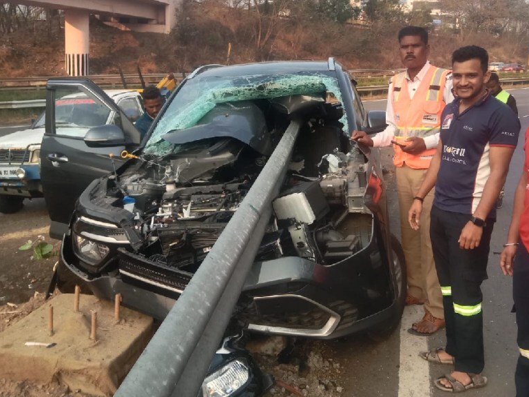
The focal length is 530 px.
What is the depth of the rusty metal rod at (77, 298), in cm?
313.1
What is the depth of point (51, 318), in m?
2.953
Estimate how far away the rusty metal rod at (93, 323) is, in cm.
284.6
